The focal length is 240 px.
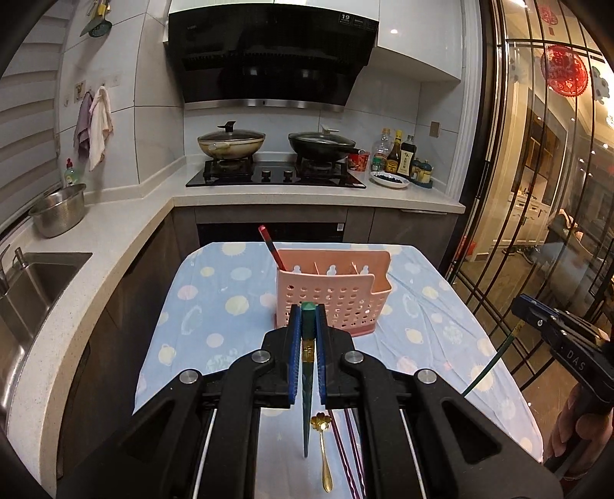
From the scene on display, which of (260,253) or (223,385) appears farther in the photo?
(260,253)

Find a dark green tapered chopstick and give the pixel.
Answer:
[306, 414]

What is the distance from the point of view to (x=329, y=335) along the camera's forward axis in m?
0.093

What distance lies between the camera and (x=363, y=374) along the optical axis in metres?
0.068

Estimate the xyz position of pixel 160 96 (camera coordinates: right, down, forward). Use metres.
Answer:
(-0.637, -0.660, 0.713)

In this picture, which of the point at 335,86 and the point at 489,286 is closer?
the point at 489,286

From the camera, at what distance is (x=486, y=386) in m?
0.288

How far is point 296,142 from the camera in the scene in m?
0.986

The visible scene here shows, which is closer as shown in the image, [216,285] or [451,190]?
[216,285]

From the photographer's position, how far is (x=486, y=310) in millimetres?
939

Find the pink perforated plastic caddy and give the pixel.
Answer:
[326,303]

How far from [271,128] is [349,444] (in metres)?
1.372

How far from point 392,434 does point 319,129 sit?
4.623 feet

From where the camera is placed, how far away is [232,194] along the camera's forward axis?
785 mm

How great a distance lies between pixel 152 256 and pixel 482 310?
1446 mm

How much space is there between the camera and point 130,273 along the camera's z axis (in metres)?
0.472

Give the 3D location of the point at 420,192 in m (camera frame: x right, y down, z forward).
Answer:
(0.563, -0.280, 1.058)

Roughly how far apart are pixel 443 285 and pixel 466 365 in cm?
25.4

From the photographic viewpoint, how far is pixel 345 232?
96.5 cm

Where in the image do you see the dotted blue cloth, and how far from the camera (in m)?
[215,303], 0.428 m
